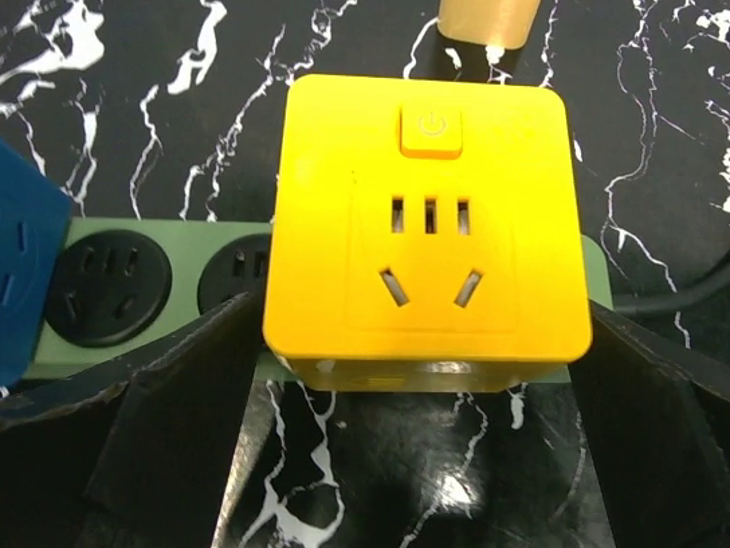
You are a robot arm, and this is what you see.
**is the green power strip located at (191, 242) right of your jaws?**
no

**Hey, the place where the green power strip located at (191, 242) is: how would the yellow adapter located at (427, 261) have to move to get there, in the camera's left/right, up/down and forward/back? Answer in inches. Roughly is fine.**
3 inches left, then 0 inches up, then 2 inches forward

